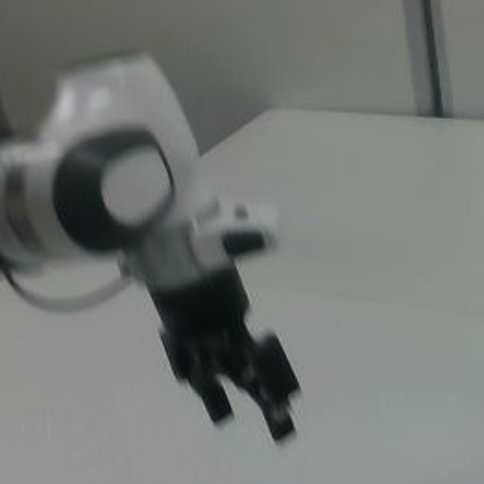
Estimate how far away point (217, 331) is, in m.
0.923
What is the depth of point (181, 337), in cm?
92.6
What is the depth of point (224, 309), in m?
0.921
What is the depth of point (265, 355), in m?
0.918
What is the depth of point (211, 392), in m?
1.023
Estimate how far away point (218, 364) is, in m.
0.945
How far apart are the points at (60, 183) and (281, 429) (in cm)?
29.5
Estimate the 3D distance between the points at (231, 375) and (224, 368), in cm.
0.9
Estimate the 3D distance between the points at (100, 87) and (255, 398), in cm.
28.2
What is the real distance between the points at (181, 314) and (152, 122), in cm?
15.9
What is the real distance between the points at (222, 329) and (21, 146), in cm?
21.6
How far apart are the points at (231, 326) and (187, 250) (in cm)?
7.9
